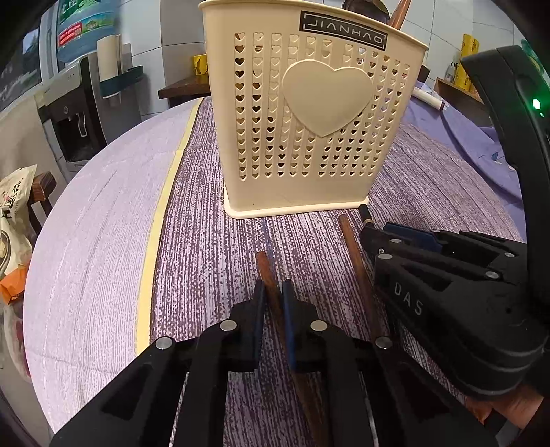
Range to the surface at x=295, y=160 (m)?
about 0.137 metres

Range to the surface at x=315, y=325 (m)?
about 0.078 metres

Looking from the camera, how much further away is the surface at x=350, y=143 than the surface at x=150, y=336 (m)?
about 0.029 metres

Let me know the depth of the surface at x=284, y=249. Answer in m.
about 0.151 metres

Camera distance of the surface at x=250, y=393 (m)?
about 0.089 metres

How far away from the viewer does the surface at x=213, y=55 sit (m)?
about 0.074 metres

